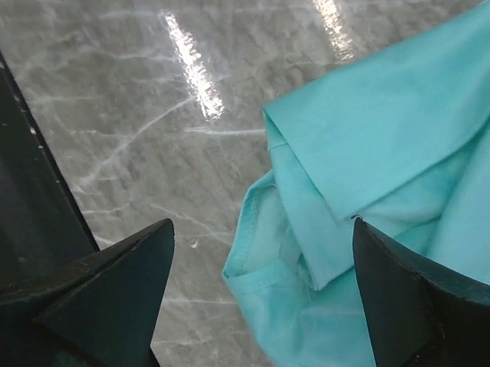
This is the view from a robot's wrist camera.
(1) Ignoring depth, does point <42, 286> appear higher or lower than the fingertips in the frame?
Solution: lower
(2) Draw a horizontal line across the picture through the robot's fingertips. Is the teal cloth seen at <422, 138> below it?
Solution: no
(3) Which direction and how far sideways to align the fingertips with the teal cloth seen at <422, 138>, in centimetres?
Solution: 9.0 centimetres right
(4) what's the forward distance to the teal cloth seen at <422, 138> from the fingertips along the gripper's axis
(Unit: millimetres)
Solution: 68 millimetres
